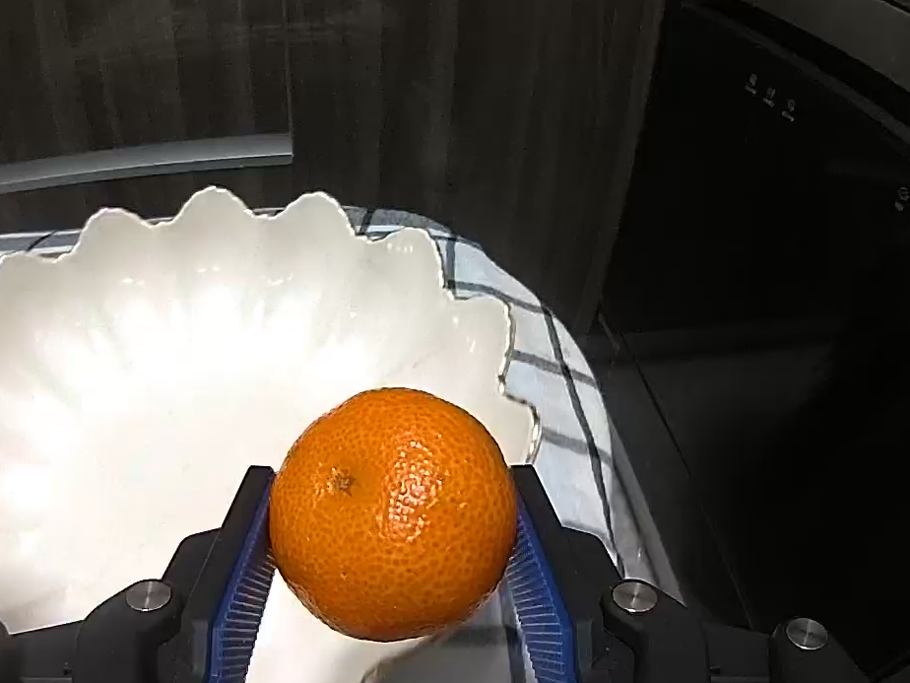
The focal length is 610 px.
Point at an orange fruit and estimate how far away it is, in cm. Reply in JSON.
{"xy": [394, 503], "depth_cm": 9.0}
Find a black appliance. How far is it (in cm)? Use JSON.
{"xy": [876, 375], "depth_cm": 31.9}
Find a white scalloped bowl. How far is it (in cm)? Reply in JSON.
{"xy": [77, 428], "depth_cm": 27.3}
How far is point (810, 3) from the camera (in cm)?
32.7
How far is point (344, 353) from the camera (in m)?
0.300
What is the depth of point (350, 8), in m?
0.558
